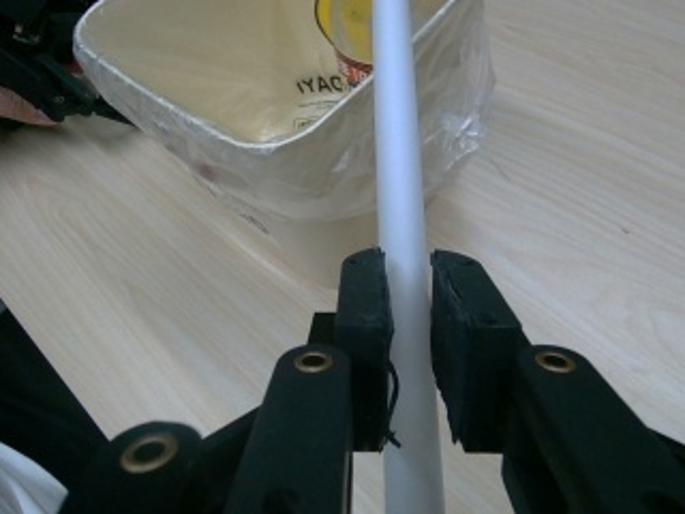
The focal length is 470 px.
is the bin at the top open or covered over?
Open at the top.
Give the depth of the white stick located at 397,204 relative to the camera. Measure in cm. Tell me briefly.
Estimated at 11 centimetres.
What's the camera's distance to the spot at 302,354? Measure in cm. Answer in a sentence.
The spot at 302,354 sits about 7 centimetres away.
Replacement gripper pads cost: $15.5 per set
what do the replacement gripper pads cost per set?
They cost $15.5 per set.
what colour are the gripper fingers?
The gripper fingers are black.
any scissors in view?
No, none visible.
The cream square tub located at 268,161 — depth? Measure in cm. Tell me briefly.
Close to 17 centimetres.
